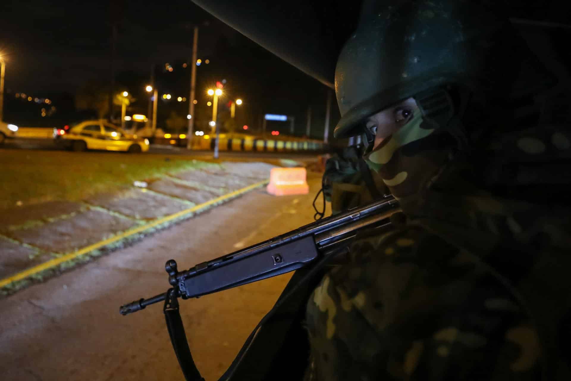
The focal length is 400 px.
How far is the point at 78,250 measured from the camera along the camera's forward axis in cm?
556

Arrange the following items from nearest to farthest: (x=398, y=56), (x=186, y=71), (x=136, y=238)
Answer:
(x=398, y=56), (x=136, y=238), (x=186, y=71)

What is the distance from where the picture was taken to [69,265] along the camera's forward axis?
201 inches

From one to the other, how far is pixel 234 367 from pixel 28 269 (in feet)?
14.3

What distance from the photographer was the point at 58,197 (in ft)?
25.3

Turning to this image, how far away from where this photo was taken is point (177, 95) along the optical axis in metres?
61.2

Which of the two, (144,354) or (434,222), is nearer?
(434,222)

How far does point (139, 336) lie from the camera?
3.50 meters

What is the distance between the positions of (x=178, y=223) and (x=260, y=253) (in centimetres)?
616

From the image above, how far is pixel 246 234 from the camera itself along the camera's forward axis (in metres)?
7.00

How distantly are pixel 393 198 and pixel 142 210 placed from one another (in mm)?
7110

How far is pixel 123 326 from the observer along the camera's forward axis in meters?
3.66

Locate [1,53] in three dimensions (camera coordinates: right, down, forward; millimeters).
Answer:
(-12644, -6120, 17797)

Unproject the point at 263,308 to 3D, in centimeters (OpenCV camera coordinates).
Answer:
(-22, 121, 411)

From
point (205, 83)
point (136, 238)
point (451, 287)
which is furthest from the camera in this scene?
point (205, 83)

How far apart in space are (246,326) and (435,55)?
124 inches

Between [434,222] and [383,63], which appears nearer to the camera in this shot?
[434,222]

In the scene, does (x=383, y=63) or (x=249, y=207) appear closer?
(x=383, y=63)

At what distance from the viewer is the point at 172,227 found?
7.35m

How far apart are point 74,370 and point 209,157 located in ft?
53.0

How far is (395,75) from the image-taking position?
1196 millimetres

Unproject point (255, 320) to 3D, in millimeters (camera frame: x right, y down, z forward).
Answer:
(-284, 1244, 3834)

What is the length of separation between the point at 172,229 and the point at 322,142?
48.6 metres
